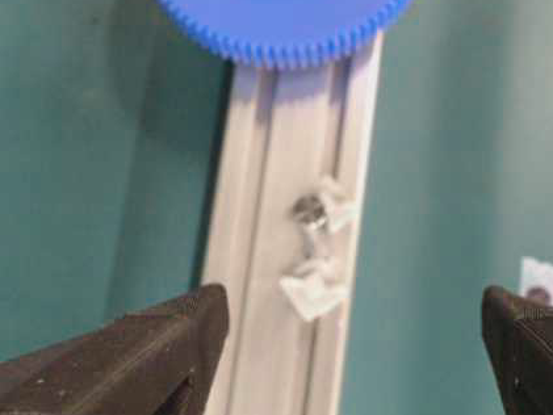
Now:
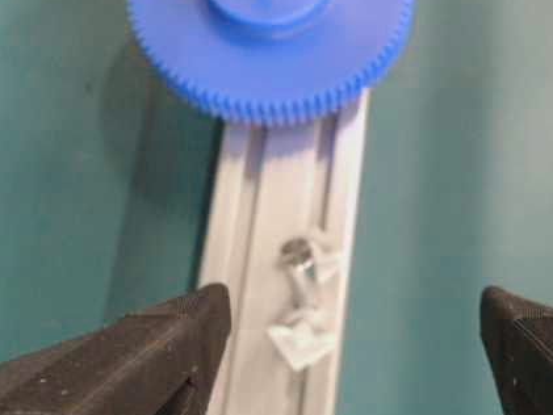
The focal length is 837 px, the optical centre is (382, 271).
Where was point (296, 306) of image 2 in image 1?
[307, 256]
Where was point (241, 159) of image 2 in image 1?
[252, 103]
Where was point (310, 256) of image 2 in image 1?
[322, 213]
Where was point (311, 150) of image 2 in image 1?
[324, 94]
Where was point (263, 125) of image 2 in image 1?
[274, 68]
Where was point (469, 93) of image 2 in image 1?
[487, 33]
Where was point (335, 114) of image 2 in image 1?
[348, 58]
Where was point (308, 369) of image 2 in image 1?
[319, 319]
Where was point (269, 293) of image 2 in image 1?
[281, 242]
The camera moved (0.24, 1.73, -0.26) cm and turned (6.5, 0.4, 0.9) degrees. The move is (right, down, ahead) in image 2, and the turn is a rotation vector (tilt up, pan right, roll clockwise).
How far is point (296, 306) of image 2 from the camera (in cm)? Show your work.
In image 1: (307, 256)
Lens distortion: small
Corrected for the turn = (307, 256) rotated by (-6.5, -0.4, -0.9) degrees = (301, 352)
Disparity in y = 352 − 306 = 46 px
Pixels from centre = 352 − 271 = 81 px
Depth = (focal length × move down − pixels from centre × move ahead) / disparity = (837 × 1.73 − 81 × (-0.26)) / 46 = (1448.01 − (-21.06)) / 46 = 1469.07 / 46 = 31.9 cm
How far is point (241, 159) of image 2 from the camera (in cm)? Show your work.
In image 1: (252, 103)
Lens distortion: small
Corrected for the turn = (252, 103) rotated by (-6.5, -0.4, -0.9) degrees = (246, 202)
Disparity in y = 202 − 159 = 43 px
Pixels from centre = 202 − 271 = -69 px
Depth = (focal length × move down − pixels from centre × move ahead) / disparity = (837 × 1.73 − (-69) × (-0.26)) / 43 = (1448.01 − 17.94) / 43 = 1430.07 / 43 = 33.3 cm
